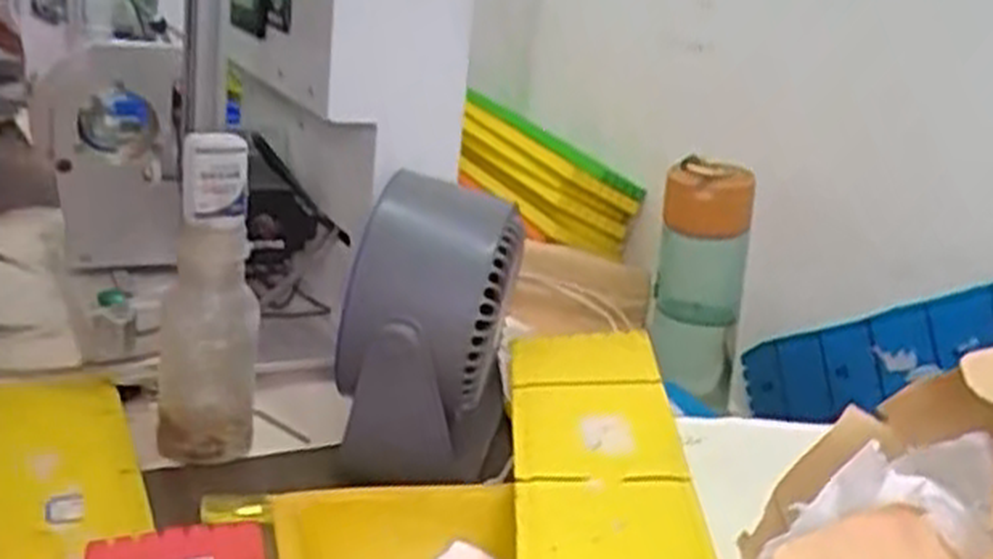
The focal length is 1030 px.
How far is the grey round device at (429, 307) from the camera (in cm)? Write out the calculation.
Edge pixels: (441, 179), (410, 482)
Actual span ≈ 19.1 cm
Apparent span = sqrt((441 - 410)^2 + (482 - 179)^2) = 305 px
Depth = focal length * actual span / apparent span = 1030 * 19.1 / 305 = 64.5 cm
